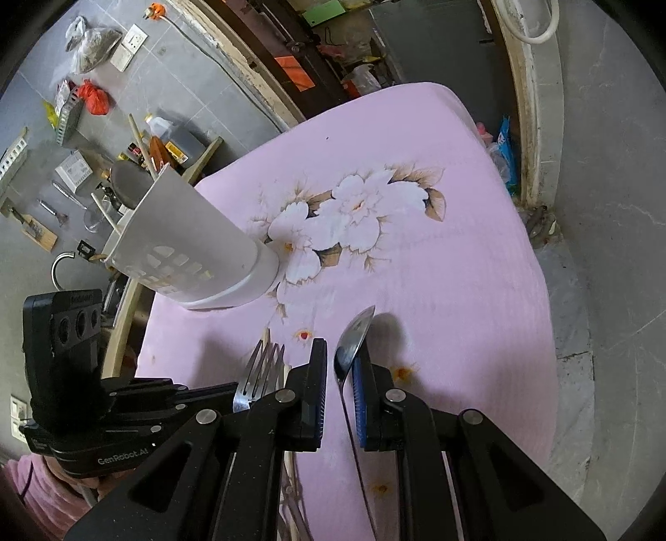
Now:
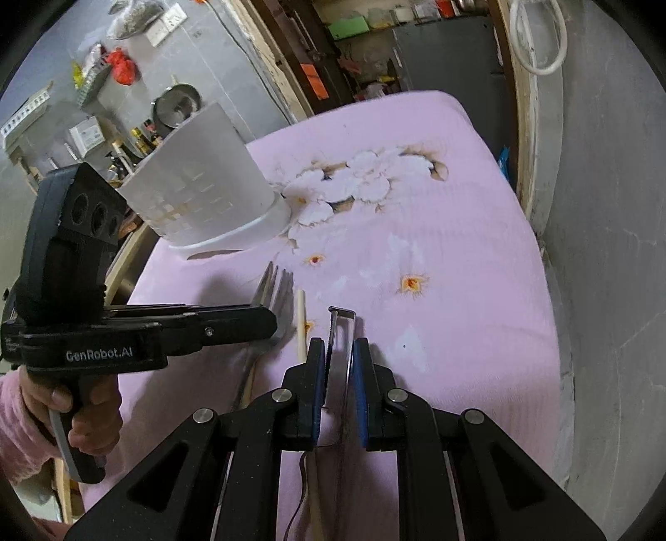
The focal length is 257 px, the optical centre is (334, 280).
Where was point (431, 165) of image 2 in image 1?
[425, 196]
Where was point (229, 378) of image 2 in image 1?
hidden
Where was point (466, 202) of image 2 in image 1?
[467, 253]
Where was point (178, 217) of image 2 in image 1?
[166, 284]
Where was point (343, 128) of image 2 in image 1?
[325, 141]
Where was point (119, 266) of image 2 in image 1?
[127, 305]
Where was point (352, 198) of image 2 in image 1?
[339, 246]
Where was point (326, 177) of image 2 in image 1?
[311, 213]
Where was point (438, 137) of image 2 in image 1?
[433, 150]
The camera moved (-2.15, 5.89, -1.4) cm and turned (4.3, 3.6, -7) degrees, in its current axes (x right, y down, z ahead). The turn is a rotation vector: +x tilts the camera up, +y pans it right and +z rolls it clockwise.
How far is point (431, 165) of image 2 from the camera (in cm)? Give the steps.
Same point in image 1: (425, 196)
Lens distortion: too large to triangulate
Depth ≈ 19.6 cm
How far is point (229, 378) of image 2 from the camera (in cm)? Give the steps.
Same point in image 1: hidden, so can't triangulate
Depth ≈ 14.7 cm
